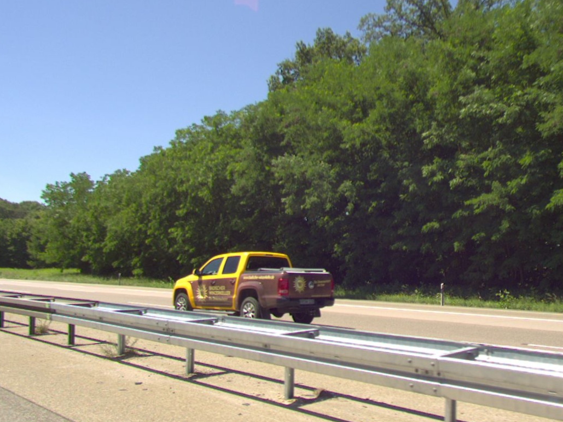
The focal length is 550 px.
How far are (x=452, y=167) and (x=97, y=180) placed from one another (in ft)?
169

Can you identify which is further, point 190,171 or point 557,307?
point 190,171

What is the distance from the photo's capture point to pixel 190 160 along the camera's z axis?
51.5 m

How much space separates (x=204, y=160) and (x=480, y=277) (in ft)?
75.9

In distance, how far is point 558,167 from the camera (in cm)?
2465

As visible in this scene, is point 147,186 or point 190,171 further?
point 147,186

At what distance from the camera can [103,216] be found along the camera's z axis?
65.4 m

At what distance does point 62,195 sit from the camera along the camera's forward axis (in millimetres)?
74820

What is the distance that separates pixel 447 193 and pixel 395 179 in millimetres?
3601

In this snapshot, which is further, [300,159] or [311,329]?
[300,159]

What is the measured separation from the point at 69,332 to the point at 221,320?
176 inches

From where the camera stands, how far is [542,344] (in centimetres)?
1020

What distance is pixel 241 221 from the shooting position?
42.5m

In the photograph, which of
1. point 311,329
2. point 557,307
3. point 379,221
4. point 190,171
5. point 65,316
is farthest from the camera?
point 190,171

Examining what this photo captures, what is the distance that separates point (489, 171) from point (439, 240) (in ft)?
15.8

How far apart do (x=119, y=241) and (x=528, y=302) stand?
48.1 m

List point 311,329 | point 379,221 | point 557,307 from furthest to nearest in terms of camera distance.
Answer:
1. point 379,221
2. point 557,307
3. point 311,329

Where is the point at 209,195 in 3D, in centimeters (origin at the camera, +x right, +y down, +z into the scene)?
(-551, -117, 4484)

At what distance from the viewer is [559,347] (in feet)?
31.8

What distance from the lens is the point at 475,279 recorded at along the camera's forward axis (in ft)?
96.3

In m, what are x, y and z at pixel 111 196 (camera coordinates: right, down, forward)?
(-19.16, -1.50, 66.61)

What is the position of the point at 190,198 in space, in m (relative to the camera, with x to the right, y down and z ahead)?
(-7.37, -0.98, 47.34)

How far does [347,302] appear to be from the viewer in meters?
11.2
